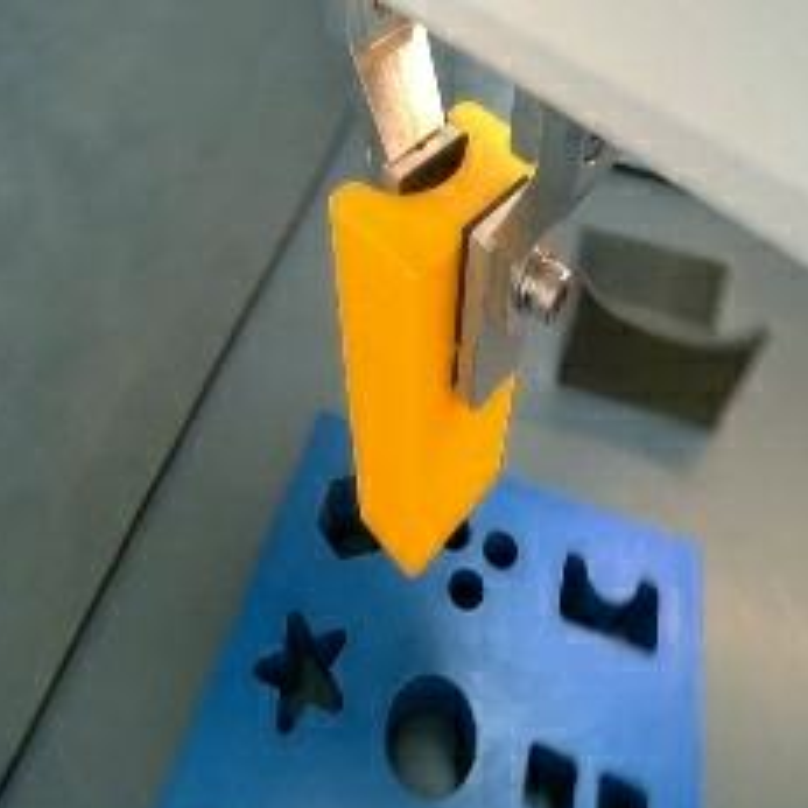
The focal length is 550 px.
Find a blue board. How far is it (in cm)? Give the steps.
Position in the image: (550, 655)
Edges: (222, 655), (701, 655)
Apparent span = 701 − 222 = 479 px
Real span ≈ 23.8 cm
Distance = focal length × real span / apparent span = 550 × 23.8 / 479 = 27.3 cm
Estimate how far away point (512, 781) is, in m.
0.245
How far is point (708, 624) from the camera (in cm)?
33.4
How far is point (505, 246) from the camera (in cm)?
11.2
